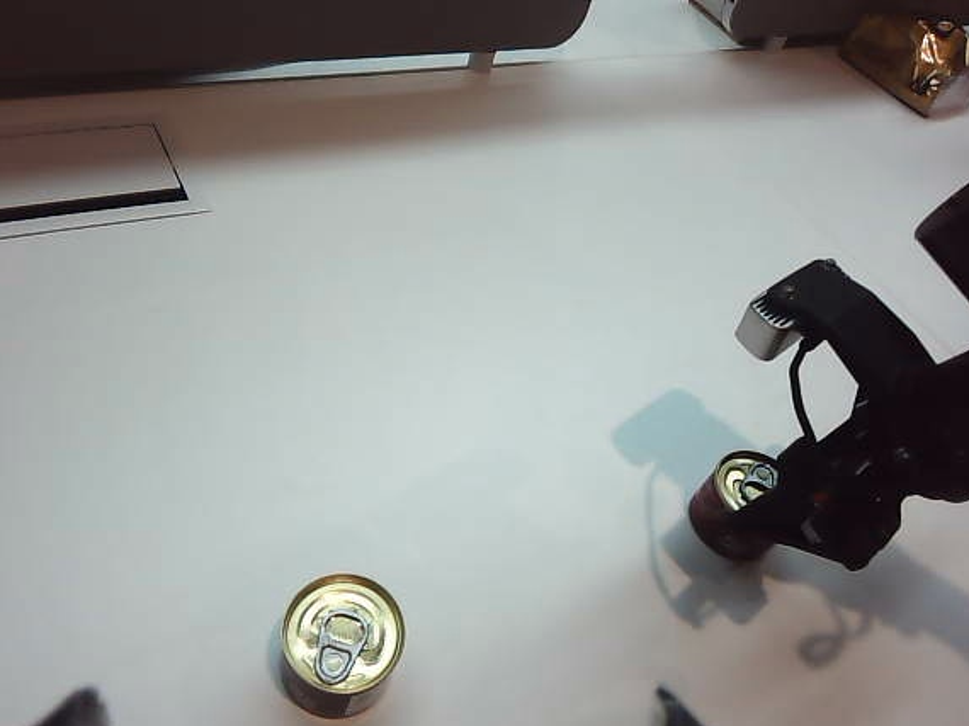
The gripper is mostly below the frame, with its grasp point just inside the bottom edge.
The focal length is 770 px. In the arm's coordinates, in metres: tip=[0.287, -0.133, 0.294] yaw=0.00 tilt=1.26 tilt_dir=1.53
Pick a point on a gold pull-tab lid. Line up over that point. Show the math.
Gold pull-tab lid: pixel (344, 638)
Going straight down, the gripper lands: below the picture
Offset right in the picture ~ -0.002 m
Offset up in the picture ~ 0.118 m
Picture right, in the arm's axes = (cos(yaw), sin(yaw)) = (cos(0.00), sin(0.00)) = (1.000, 0.000)
Picture up, in the arm's axes = (-sin(yaw), cos(yaw)) = (0.000, 1.000)
Move = offset right * picture right + offset up * picture up = -0.002 * (1.000, 0.000) + 0.118 * (0.000, 1.000) = (-0.002, 0.118) m
Target = tip + move = (0.287, -0.133) + (-0.002, 0.118) = (0.285, -0.015) m
Length of the move = sqrt((-0.002)**2 + 0.118**2) = 0.118 m
Lined up already (within 0.02 m)? 0.118 >= 0.02, so no
